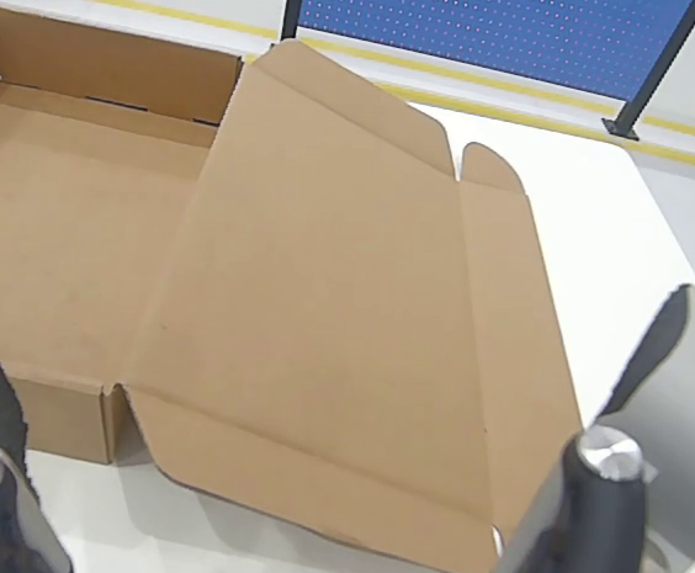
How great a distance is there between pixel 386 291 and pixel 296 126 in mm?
147

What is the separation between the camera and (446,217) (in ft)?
1.542

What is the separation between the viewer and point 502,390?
1.223 ft

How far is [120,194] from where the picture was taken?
41.4 centimetres

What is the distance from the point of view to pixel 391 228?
42.0 cm

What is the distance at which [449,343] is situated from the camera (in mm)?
379

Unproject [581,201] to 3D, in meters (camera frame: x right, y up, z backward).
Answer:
(0.211, 0.077, -0.554)

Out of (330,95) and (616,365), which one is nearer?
(616,365)

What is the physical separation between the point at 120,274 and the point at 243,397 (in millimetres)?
147

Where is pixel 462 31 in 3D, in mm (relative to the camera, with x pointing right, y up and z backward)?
(457, 1014, -2391)

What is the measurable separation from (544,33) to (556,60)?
132 mm

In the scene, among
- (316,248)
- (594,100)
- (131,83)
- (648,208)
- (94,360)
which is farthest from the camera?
(594,100)

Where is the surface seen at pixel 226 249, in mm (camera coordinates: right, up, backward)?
(-66, 20, -319)

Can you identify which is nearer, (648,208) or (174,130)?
(174,130)

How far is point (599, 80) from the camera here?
2511 millimetres

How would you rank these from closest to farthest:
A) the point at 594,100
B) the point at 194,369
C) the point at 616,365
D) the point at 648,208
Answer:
1. the point at 194,369
2. the point at 616,365
3. the point at 648,208
4. the point at 594,100

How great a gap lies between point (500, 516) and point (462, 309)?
14.1cm

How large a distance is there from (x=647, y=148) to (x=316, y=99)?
241.2 centimetres

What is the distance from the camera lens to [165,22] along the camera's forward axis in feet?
7.612

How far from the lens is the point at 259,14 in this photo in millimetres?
2358

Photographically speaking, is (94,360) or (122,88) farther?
(122,88)

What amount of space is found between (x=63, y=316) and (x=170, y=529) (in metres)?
0.142

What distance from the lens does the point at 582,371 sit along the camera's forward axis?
40.7 centimetres
